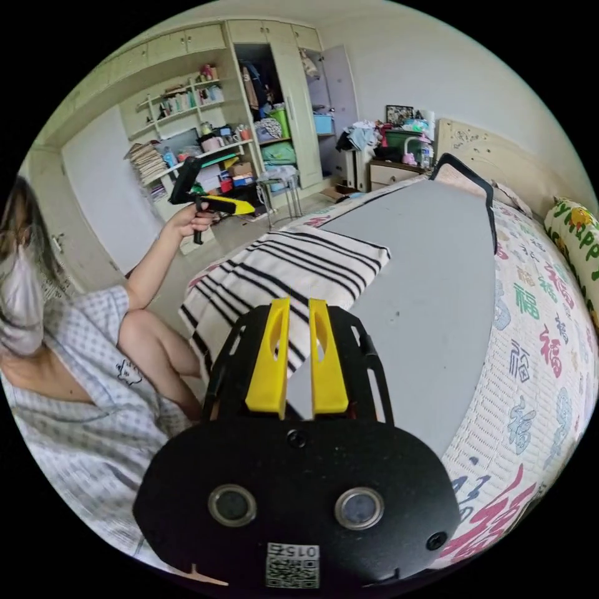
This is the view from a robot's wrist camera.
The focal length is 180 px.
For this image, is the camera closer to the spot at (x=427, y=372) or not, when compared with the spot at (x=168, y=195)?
yep
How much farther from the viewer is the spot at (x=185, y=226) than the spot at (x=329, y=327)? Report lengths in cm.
Close to 24.4 centimetres.
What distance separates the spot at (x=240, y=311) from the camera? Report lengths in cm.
About 28.1 centimetres.
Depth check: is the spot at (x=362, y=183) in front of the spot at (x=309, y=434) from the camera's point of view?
nope
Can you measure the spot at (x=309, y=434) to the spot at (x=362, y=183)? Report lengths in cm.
approx 217.6 centimetres
